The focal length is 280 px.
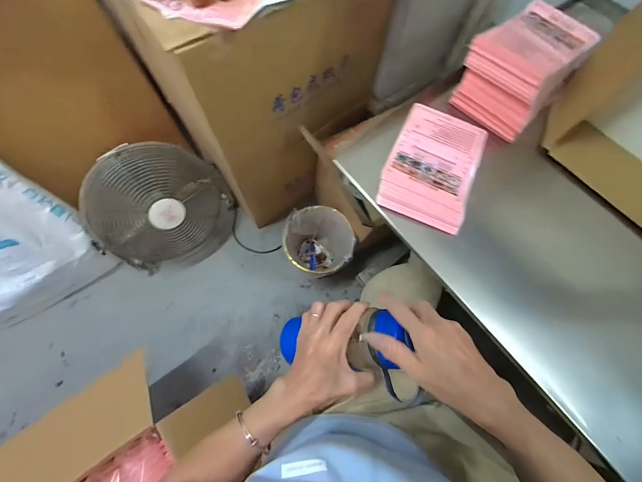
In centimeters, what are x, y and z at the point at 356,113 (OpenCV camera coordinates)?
(11.0, -40.0, 88.3)

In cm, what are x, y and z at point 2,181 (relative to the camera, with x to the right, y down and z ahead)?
(-76.7, -14.2, 67.6)

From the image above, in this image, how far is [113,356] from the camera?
39.69 inches

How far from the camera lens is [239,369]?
95.9 centimetres

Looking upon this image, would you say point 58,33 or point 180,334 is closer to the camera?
point 58,33

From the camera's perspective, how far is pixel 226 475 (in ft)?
1.033

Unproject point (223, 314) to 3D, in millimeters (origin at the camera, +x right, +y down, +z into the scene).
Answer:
(-369, 279, 1064)

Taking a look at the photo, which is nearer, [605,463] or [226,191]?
[605,463]

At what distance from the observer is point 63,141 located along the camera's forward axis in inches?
34.60

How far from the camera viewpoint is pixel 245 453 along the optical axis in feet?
1.071

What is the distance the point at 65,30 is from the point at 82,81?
0.136 m

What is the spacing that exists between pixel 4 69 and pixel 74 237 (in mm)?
438

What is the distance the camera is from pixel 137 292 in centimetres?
104.5

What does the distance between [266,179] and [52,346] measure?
944 mm

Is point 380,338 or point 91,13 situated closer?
point 380,338

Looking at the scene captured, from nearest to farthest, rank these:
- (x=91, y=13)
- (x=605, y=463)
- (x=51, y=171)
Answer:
(x=605, y=463)
(x=91, y=13)
(x=51, y=171)

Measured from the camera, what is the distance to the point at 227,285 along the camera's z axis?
3.518 feet

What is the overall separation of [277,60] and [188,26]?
171mm

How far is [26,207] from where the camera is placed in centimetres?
72.8

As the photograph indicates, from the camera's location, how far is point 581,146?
0.567m

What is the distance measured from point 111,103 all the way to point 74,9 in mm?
257

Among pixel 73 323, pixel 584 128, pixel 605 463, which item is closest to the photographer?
pixel 605 463

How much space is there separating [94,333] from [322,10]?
1.206 meters
